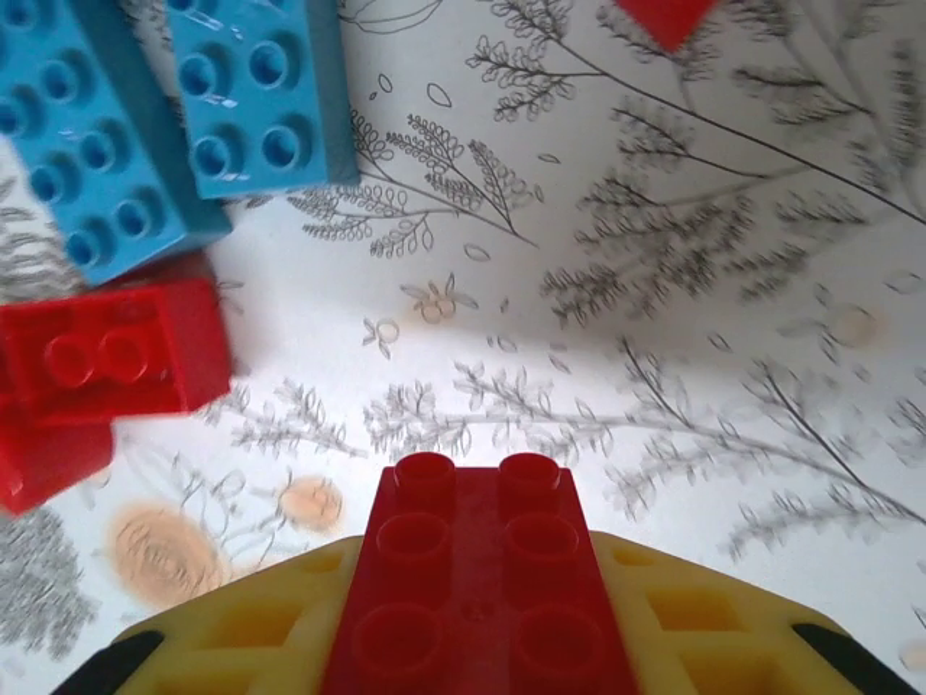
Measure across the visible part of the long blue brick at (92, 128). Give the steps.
Actual size ≈ 3.5 cm
Edge pixels: (24, 163), (161, 93)
Size in the image = √((161 - 24)² + (163 - 93)²) = 154 px
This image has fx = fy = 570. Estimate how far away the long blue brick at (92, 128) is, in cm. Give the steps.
Distance = focal length · actual size / size in the image = 570 · 3.5 / 154 = 13.0 cm
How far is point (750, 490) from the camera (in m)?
0.140
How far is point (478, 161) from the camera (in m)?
0.132
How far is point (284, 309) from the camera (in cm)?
15.0
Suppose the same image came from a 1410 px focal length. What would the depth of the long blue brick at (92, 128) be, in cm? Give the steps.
Distance = focal length · actual size / size in the image = 1410 · 3.5 / 154 = 32.0 cm
